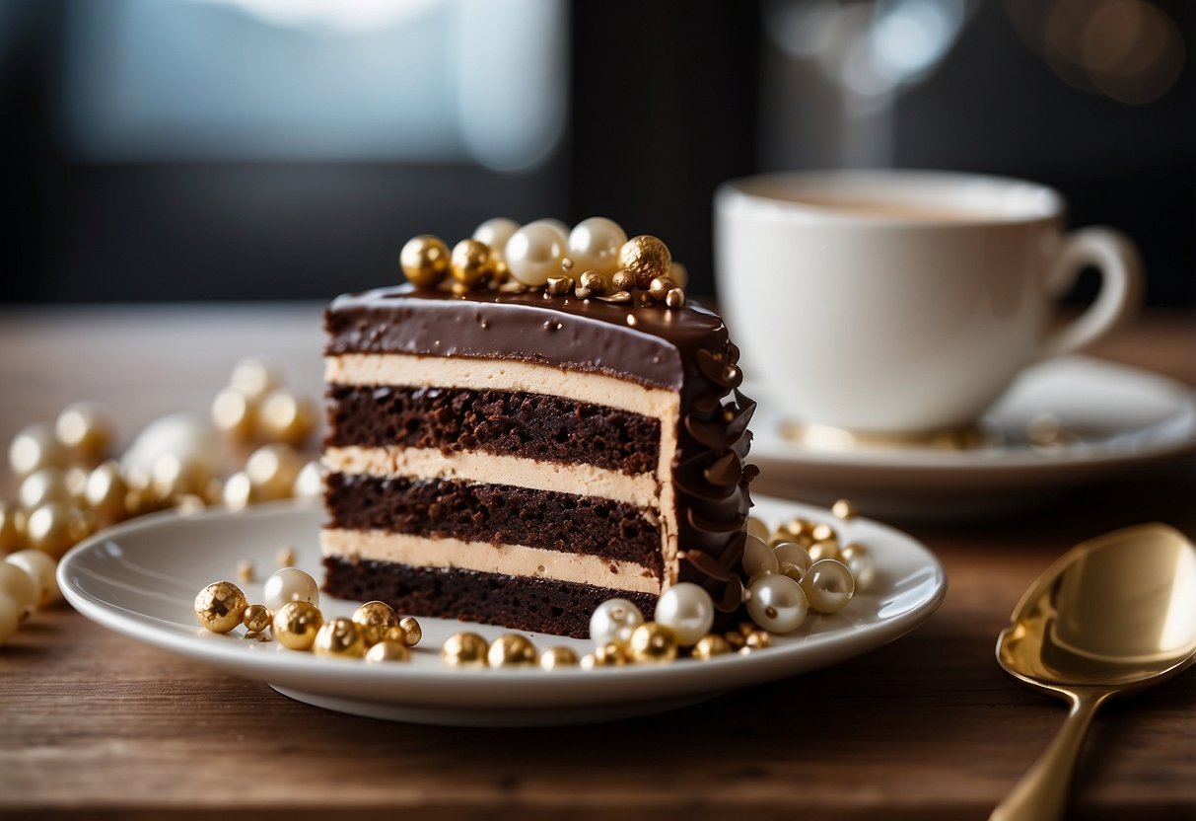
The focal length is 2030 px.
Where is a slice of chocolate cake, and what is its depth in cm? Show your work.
Pixel: (529, 453)
Edge pixels: (325, 442), (752, 471)
Size in pixels = √((752 − 325)² + (471 − 442)²) = 428 px
True size ≈ 9.3 cm
Depth = focal length × true size ÷ size in pixels = 2030 × 9.3 ÷ 428 = 44.1 cm
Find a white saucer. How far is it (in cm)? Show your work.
Pixel: (430, 691)
Edge pixels: (71, 601), (908, 631)
Size in pixels = √((908 − 71)² + (631 − 601)²) = 838 px
True size ≈ 16.3 cm
Depth = focal length × true size ÷ size in pixels = 2030 × 16.3 ÷ 838 = 39.5 cm
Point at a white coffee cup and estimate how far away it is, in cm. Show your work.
Pixel: (905, 290)
Edge pixels: (719, 293), (1139, 290)
Size in pixels = √((1139 − 719)² + (293 − 290)²) = 420 px
True size ≈ 11.4 cm
Depth = focal length × true size ÷ size in pixels = 2030 × 11.4 ÷ 420 = 55.1 cm
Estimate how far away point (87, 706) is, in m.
0.400
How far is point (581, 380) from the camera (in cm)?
43.0
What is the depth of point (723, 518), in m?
0.421
